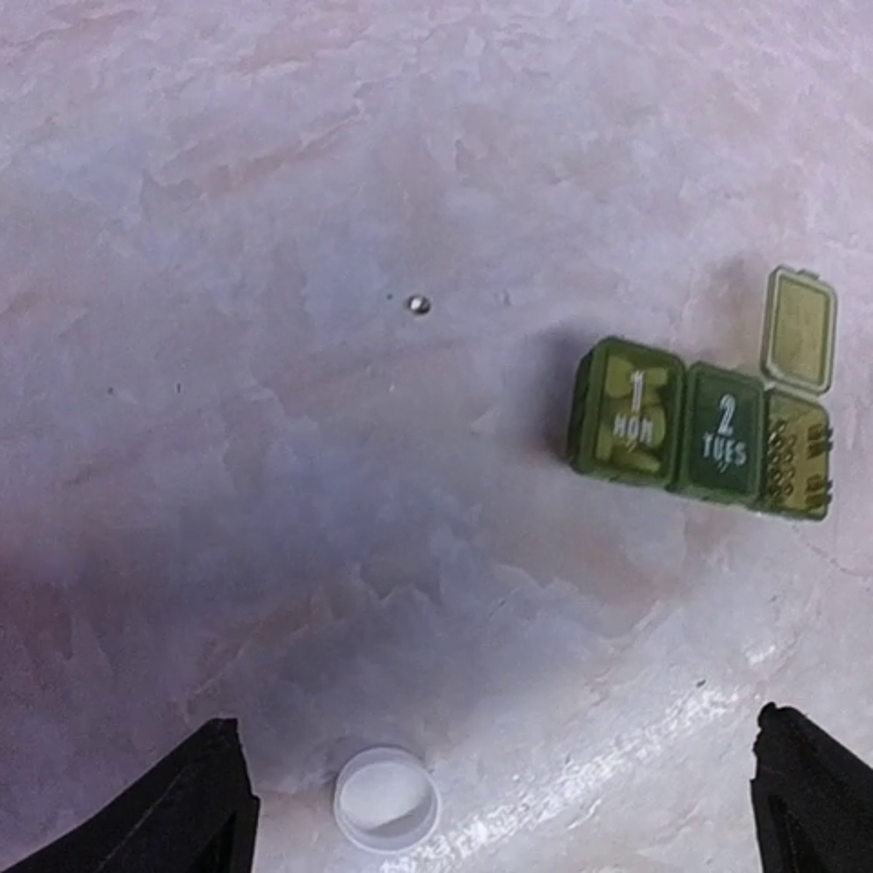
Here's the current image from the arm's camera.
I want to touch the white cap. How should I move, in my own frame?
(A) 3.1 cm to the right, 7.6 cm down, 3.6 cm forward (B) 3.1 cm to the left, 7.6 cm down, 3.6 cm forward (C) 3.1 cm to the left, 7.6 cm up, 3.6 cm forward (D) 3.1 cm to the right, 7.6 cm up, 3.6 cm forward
B
